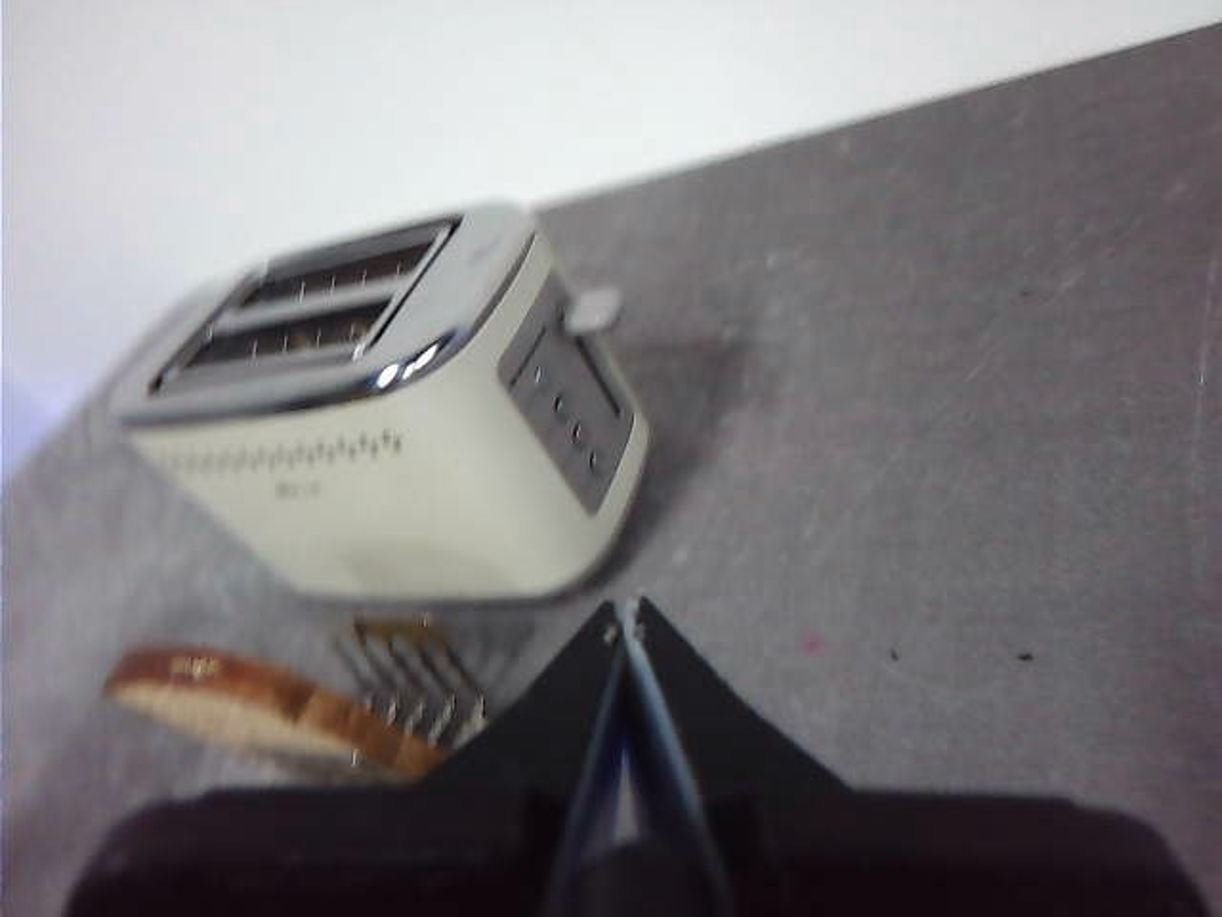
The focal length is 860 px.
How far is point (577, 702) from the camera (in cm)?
9.6
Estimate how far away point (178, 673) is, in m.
0.34
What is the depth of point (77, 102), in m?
0.88
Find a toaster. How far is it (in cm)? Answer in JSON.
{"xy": [401, 409], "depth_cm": 37.2}
